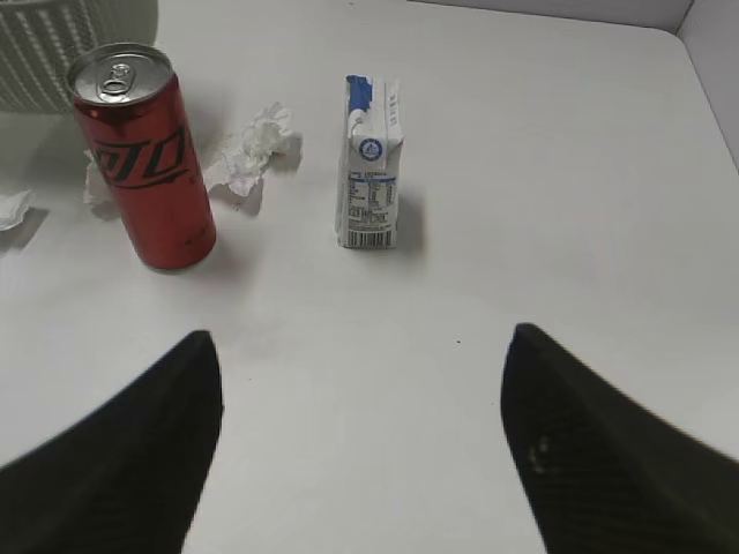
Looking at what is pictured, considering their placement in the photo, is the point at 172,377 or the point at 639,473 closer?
the point at 639,473

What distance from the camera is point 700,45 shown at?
1.939 feet

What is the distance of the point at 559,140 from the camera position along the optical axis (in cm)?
50.2

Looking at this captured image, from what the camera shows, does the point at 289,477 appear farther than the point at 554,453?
Yes

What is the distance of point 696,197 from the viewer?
0.46 meters

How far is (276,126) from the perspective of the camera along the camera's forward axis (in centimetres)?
42.9

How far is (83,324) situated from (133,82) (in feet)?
0.52

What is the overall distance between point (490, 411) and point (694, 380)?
135 millimetres

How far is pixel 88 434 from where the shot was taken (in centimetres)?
8.0

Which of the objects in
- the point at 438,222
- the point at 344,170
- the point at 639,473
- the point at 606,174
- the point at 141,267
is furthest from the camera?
the point at 606,174

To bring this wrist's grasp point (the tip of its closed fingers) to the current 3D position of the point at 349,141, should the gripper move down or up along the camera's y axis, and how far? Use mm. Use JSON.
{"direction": "up", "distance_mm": 93}

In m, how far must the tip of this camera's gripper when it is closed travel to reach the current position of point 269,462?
0.22

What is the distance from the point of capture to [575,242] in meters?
0.43

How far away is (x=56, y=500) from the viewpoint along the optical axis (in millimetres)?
65

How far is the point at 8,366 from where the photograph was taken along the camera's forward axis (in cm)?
33.8

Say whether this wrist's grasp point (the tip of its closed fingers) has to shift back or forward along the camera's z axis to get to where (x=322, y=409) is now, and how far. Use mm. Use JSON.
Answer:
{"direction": "forward", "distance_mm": 211}

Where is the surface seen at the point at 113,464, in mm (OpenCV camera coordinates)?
(-33, 27, 73)

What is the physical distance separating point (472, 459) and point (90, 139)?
0.889ft

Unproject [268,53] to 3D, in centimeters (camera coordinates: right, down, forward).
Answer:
(-10.2, -20.0, 56.2)

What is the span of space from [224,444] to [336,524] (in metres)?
0.07

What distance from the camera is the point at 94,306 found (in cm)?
36.7

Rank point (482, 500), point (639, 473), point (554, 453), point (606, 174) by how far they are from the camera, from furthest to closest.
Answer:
point (606, 174)
point (482, 500)
point (554, 453)
point (639, 473)

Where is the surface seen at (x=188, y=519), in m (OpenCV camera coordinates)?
(-0.033, 0.047, 0.102)

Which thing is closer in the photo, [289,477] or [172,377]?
[172,377]

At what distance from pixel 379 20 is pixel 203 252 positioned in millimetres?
358

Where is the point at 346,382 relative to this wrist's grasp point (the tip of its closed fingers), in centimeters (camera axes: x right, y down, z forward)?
(-1.4, 5.1, 22.3)

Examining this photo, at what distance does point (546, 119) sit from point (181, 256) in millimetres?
343
